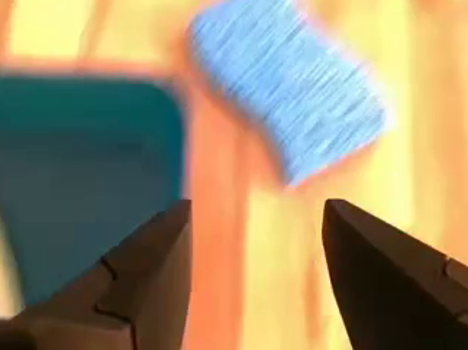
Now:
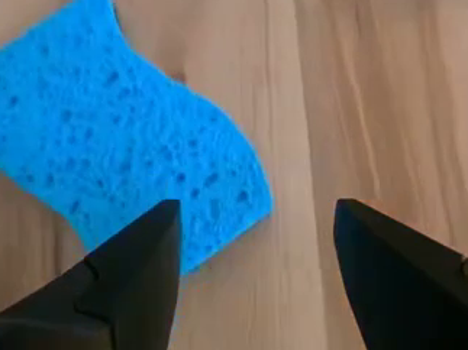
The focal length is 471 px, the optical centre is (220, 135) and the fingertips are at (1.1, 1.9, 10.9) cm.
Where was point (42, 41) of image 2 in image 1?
[245, 5]
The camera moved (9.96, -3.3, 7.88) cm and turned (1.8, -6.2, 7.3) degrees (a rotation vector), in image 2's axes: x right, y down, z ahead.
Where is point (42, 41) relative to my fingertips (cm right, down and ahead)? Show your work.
In image 1: (245, 5)
Lens distortion: small
Without the rotation = (245, 5) rotated by (-1.8, 6.2, -7.3) degrees = (280, 14)
Disparity in x = 280 - 42 = 238 px
Pixels from centre = 280 - 220 = 60 px
Depth = (focal length * move right - pixels from centre * move ahead) / disparity = (471 * 9.96 - 60 * 7.88) / 238 = (4691.16 - 472.8) / 238 = 4218.36 / 238 = 17.7 cm
Right of the camera = (x - centre x) * depth / focal length = (42 - 220) * 17.7 / 471 = -6.7 cm
Down from the camera = (y - centre y) * depth / focal length = (41 - 135) * 17.7 / 471 = -3.5 cm
Offset = (right, down, depth) - fingertips = (-6.7, -3.5, 17.7) - (1.1, 1.9, 10.9) = (-7.8, -5.4, 6.8) cm
Between the fingers? no
